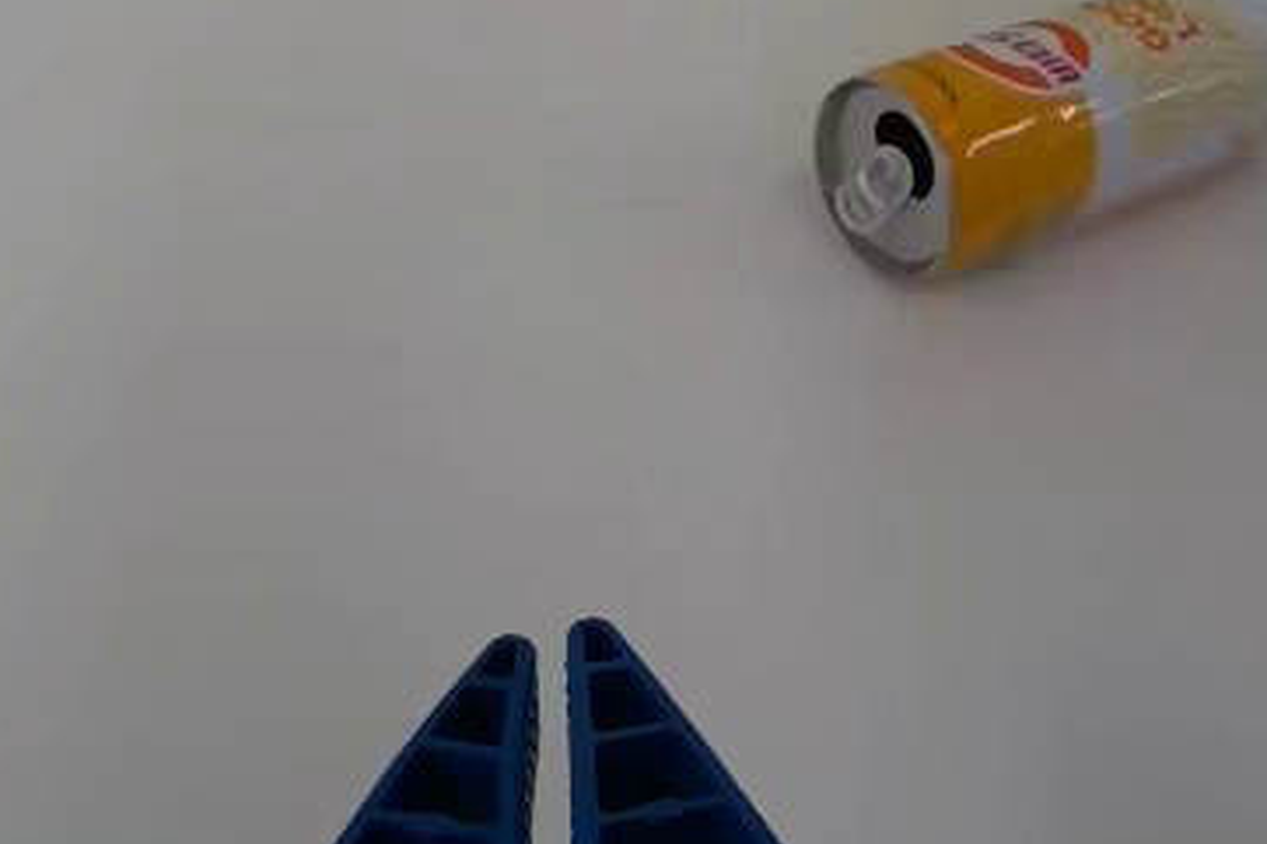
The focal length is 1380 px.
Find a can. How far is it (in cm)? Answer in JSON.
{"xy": [974, 148], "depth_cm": 31.6}
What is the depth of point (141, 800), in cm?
23.9
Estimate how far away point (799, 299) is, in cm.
33.9
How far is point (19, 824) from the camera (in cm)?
23.6
